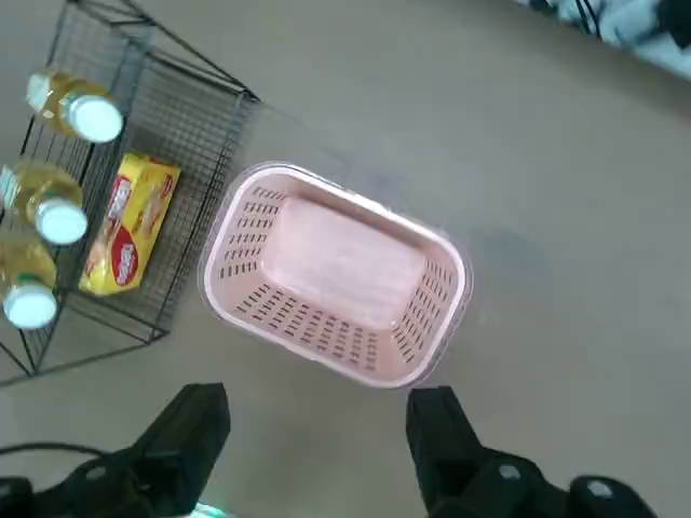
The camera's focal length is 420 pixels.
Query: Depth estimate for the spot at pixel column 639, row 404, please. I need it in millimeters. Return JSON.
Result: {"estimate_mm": 651}
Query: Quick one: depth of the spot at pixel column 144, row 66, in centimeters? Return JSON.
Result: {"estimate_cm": 62.3}
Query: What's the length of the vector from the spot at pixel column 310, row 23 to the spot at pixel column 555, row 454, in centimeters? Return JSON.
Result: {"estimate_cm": 76.9}
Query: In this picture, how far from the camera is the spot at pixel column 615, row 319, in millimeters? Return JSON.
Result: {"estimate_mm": 637}
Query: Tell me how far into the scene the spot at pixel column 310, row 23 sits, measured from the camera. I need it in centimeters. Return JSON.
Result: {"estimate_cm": 60.8}
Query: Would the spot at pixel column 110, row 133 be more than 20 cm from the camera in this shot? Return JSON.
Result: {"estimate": true}
